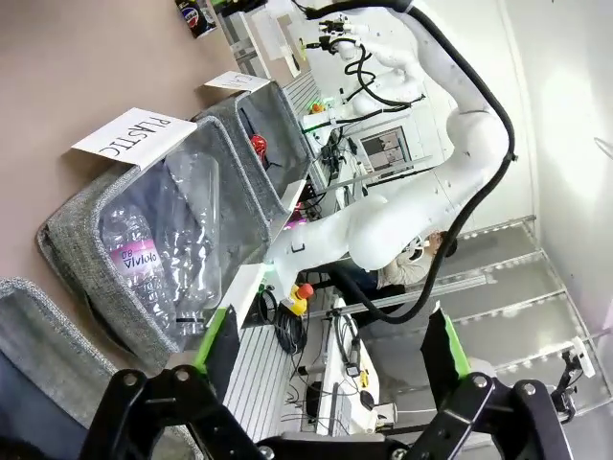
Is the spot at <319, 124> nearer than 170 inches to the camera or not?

yep

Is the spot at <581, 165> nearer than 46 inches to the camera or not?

nope

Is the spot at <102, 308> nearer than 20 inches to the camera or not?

yep

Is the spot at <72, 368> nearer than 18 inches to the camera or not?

yep

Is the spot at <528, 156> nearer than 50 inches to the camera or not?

nope

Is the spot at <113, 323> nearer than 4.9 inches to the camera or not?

nope

